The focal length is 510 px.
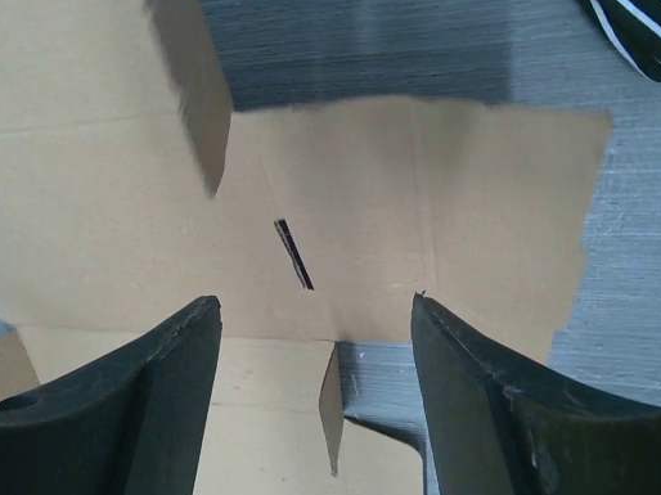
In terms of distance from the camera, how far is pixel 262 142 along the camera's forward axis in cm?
28.4

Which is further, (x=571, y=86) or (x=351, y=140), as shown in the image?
(x=351, y=140)

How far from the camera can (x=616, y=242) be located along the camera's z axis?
0.258 metres

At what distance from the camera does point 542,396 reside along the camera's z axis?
0.074 m

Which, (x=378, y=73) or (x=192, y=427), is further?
(x=378, y=73)

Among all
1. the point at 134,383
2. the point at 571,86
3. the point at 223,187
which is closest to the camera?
the point at 134,383

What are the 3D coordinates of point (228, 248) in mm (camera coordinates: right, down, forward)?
(-64, 1, 316)

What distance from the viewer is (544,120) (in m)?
0.245

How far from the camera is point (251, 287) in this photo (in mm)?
324

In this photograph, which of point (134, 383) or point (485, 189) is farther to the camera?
point (485, 189)

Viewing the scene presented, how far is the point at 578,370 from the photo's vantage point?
29.1 cm

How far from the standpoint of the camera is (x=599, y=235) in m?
0.259

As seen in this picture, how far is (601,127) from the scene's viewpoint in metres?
0.240

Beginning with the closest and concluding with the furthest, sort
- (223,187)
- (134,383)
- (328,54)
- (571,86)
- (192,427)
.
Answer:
(134,383)
(192,427)
(571,86)
(328,54)
(223,187)

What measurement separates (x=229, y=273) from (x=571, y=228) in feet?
0.657

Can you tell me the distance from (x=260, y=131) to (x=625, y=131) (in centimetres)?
18.4

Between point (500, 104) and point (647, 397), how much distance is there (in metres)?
0.186

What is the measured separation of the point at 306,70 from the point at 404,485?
28.4 centimetres

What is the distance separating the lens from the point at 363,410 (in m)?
0.341

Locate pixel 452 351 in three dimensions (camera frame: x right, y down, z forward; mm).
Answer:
(24, 21, 102)

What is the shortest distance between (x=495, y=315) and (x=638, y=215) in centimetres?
8.9

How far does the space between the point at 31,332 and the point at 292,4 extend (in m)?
0.322

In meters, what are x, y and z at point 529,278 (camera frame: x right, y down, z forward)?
(0.108, 0.017, 0.276)
